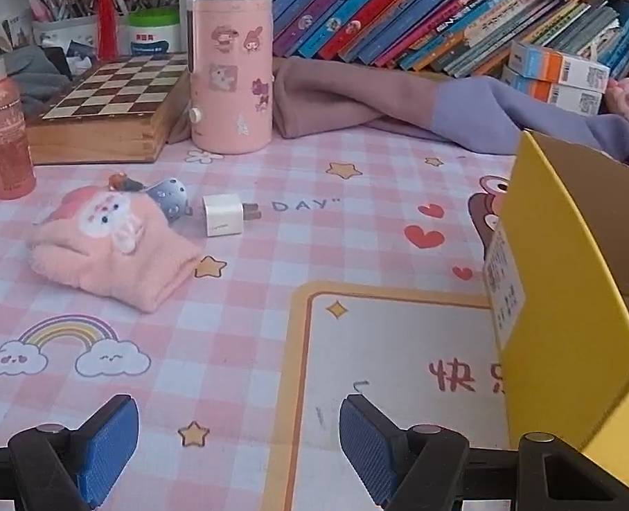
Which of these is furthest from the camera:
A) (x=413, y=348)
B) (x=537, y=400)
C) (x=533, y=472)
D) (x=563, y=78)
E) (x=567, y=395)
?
(x=563, y=78)

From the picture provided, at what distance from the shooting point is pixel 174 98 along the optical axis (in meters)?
0.544

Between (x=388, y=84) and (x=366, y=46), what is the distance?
0.137 m

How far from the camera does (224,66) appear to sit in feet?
1.515

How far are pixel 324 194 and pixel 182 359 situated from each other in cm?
22.3

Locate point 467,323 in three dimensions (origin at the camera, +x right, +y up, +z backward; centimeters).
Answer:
(10.4, -4.5, -33.8)

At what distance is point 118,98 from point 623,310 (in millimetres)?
508

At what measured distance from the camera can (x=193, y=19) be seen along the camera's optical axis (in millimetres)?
441

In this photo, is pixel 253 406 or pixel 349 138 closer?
pixel 253 406

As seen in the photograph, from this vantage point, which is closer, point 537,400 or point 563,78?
point 537,400

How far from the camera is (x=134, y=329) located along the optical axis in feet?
0.996

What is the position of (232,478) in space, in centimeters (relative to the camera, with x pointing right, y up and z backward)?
(-3.7, -10.7, -22.9)

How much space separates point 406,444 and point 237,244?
306 mm

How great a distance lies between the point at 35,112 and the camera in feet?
1.578

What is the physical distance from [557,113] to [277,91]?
1.215 ft

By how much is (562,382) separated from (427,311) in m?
0.138

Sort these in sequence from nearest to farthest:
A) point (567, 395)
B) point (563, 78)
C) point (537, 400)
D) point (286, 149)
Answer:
point (567, 395) < point (537, 400) < point (286, 149) < point (563, 78)

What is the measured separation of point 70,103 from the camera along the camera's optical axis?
19.83 inches

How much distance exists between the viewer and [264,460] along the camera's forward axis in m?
0.240

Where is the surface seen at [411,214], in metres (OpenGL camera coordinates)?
(0.085, 0.036, -0.447)

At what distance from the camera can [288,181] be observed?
0.475m

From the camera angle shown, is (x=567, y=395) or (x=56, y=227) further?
(x=56, y=227)

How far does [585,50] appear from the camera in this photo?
25.59 inches
